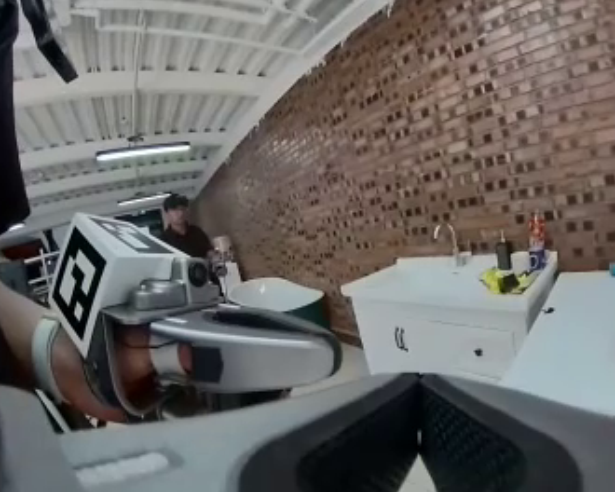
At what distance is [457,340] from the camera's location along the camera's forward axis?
38.89 inches

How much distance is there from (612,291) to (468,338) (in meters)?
0.56

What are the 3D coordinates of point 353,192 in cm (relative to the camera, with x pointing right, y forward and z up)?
(31.9, 205.0, 38.8)

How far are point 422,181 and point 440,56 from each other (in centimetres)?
71.4

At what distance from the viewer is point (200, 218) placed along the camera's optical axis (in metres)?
7.04

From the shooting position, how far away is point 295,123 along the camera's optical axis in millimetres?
2560

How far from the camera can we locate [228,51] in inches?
99.77

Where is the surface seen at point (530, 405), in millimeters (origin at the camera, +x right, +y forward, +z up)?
(61, 61, -51)

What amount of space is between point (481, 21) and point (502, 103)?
1.497 feet

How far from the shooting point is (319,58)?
208.5 cm

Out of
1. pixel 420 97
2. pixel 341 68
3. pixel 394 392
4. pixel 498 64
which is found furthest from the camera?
pixel 341 68

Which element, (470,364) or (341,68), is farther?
(341,68)

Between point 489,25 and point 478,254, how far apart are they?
3.921 feet

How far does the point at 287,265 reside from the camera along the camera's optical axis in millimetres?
3276

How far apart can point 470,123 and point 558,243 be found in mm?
734

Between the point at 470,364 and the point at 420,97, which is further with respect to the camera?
the point at 420,97

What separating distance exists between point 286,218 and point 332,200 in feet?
2.92

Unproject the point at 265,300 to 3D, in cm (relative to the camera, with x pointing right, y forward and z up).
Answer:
(-43.5, 301.8, -55.3)

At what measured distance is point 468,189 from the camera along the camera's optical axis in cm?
124.9

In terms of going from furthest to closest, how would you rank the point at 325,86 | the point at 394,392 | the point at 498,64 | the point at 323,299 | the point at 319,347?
the point at 323,299 > the point at 325,86 > the point at 498,64 > the point at 319,347 > the point at 394,392

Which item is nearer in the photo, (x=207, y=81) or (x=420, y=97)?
(x=420, y=97)

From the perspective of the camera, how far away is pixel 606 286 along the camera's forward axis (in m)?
0.59

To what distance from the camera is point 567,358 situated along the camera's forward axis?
42.1cm
